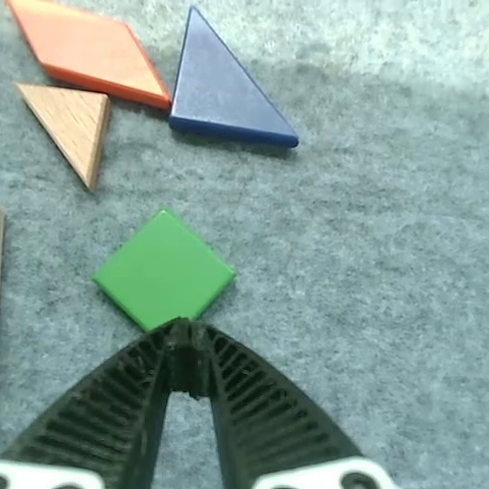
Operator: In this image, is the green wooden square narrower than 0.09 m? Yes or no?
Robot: yes
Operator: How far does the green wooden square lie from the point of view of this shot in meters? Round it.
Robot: 0.16 m
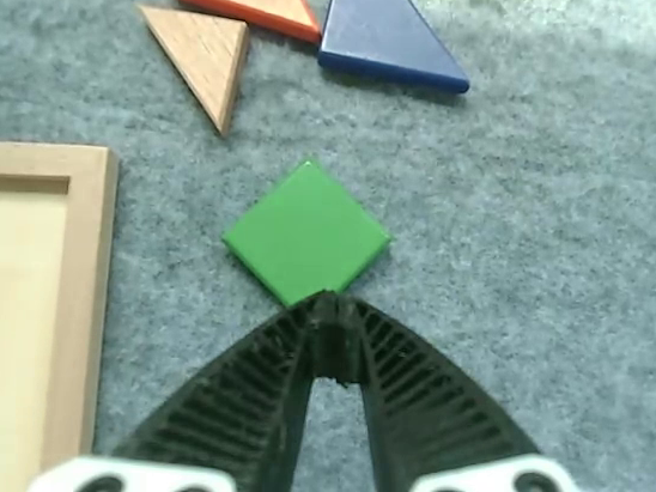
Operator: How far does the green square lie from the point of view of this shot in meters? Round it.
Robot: 0.16 m
